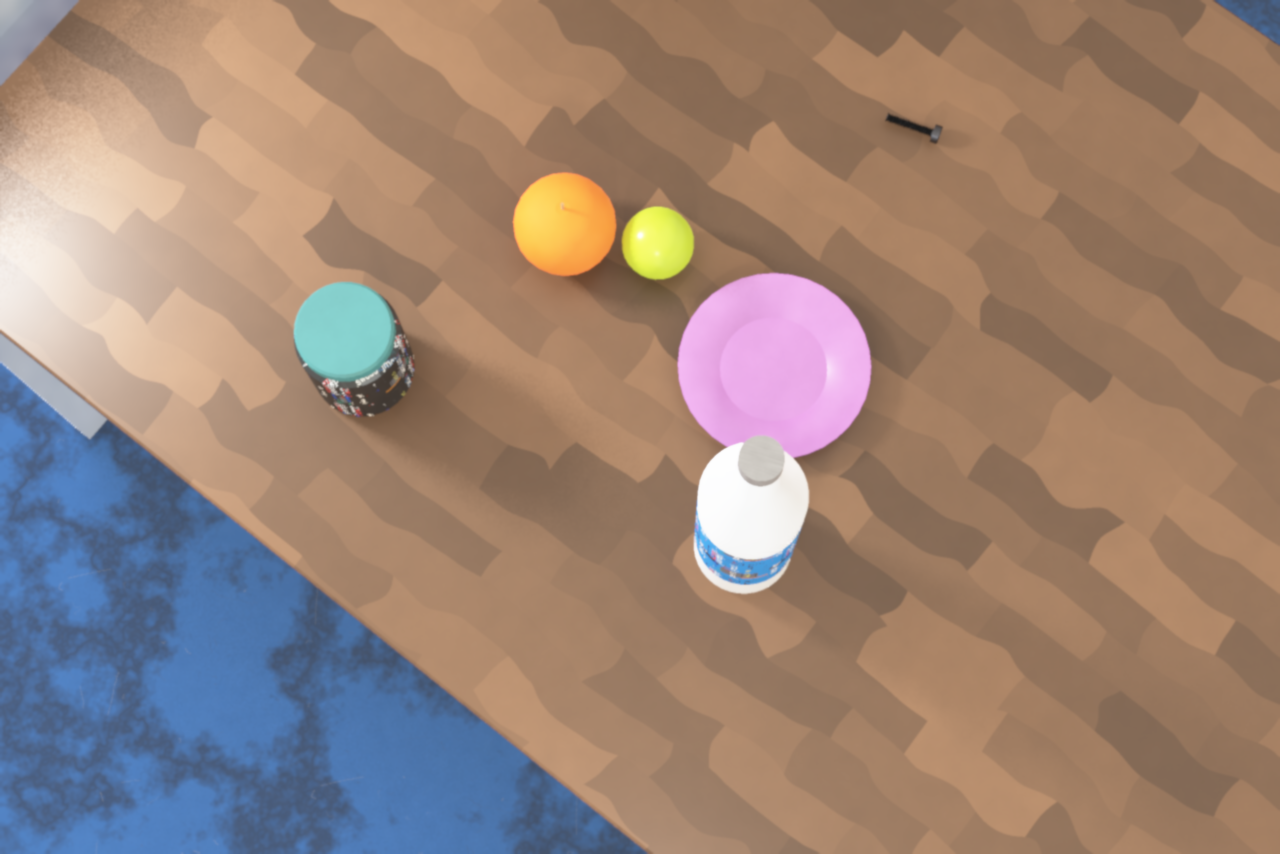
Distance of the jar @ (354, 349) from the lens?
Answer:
1.54 meters.
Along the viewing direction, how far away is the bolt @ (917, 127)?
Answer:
1.69 meters.
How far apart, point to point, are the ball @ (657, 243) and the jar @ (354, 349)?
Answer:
0.25 meters.
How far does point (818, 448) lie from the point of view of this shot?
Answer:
1.62 meters.
